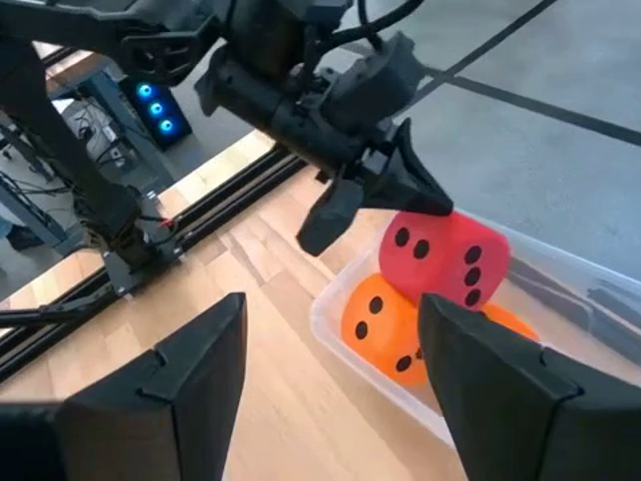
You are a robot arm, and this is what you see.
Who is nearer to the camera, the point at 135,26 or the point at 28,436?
point at 28,436
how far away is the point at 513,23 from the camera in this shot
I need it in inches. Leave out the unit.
98.3
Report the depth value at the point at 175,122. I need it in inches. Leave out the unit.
98.3
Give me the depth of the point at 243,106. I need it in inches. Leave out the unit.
12.9
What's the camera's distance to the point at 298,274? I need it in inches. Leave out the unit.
24.9
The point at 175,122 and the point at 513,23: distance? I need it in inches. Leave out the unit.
79.4
